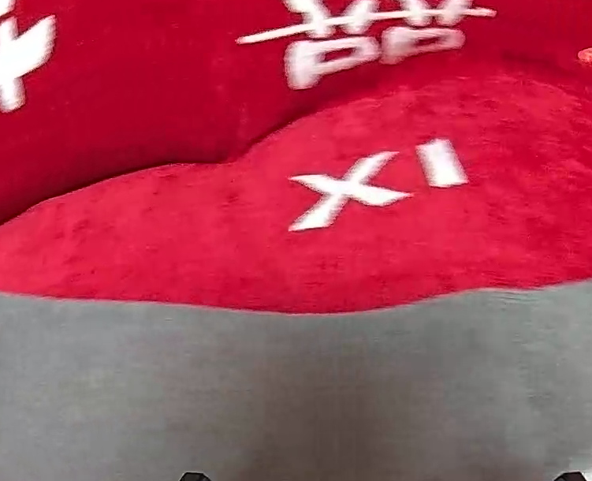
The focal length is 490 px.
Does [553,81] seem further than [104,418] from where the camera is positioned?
Yes

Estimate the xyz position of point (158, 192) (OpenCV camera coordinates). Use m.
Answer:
(-0.095, -0.036, 0.328)

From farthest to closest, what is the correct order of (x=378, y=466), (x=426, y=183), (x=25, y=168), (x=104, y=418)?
(x=25, y=168), (x=426, y=183), (x=104, y=418), (x=378, y=466)

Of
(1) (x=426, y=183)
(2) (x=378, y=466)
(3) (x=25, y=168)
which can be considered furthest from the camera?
(3) (x=25, y=168)

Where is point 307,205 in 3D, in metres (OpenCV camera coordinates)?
(0.006, -0.021, 0.293)

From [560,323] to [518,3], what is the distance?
296 millimetres

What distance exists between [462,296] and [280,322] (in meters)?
0.078

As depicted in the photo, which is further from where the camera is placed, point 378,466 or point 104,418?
point 104,418

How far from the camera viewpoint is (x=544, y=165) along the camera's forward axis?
0.828 ft

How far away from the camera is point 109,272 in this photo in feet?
0.840

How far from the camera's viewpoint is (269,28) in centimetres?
32.2

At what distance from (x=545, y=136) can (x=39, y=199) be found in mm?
358

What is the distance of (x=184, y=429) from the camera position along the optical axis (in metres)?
0.167

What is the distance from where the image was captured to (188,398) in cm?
17.7

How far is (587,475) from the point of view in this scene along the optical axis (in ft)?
0.409

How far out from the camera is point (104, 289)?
0.799 feet

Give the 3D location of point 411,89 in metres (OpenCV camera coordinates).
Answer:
(0.085, -0.122, 0.366)

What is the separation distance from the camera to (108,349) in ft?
0.649

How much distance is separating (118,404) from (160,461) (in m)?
0.032

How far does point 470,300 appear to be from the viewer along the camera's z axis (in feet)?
0.627

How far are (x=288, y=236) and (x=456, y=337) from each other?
0.125 m

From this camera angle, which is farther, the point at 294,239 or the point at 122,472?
the point at 294,239

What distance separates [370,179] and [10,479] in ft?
0.798
